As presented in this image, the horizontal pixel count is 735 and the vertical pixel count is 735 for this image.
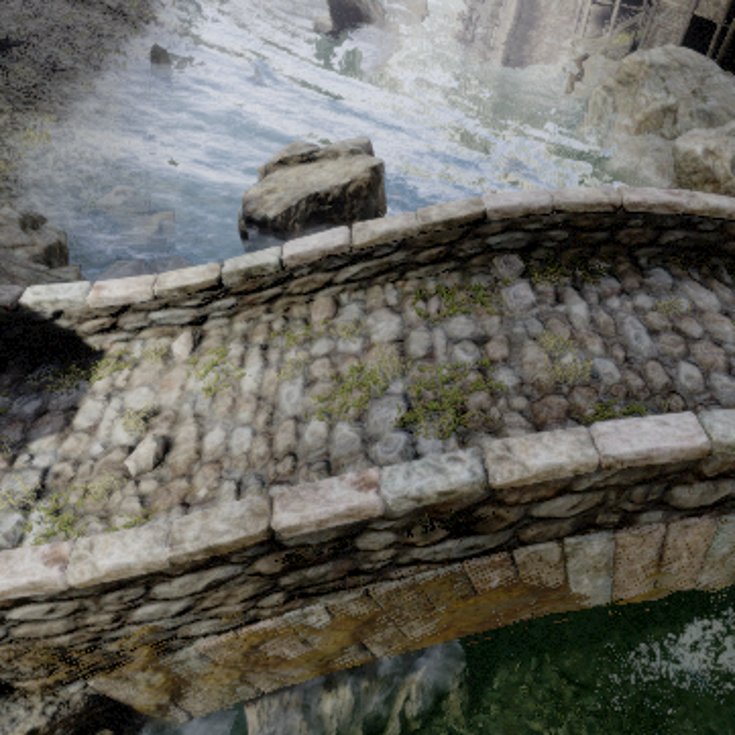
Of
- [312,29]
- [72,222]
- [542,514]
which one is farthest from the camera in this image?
[312,29]

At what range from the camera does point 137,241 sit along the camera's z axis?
14586mm

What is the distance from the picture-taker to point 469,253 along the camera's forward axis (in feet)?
23.9

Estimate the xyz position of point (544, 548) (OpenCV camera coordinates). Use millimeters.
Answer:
(1285, 1316, 4451)

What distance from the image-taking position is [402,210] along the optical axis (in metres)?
19.7

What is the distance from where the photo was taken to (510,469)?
158 inches

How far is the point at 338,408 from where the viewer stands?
5.99m

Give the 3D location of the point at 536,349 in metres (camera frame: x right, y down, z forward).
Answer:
(1.60, -0.16, 6.01)

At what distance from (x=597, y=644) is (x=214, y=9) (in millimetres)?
36031

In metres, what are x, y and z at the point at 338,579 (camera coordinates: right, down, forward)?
(-0.19, 1.56, 4.68)

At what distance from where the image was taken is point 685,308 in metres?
6.43

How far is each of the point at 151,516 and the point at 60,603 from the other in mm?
1068

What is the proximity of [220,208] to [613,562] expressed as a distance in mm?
14767

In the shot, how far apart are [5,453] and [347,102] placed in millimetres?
25438

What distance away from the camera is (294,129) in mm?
24118

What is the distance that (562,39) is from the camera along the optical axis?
56031 millimetres

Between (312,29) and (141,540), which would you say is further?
(312,29)

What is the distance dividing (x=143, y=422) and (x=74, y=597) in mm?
2242

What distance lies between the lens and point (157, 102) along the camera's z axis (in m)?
21.6

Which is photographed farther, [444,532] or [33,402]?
[33,402]

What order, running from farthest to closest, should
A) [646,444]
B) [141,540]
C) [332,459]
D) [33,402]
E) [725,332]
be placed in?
[33,402] > [725,332] > [332,459] > [141,540] > [646,444]

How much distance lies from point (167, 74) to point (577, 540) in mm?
23217

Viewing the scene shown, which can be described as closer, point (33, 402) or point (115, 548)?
point (115, 548)
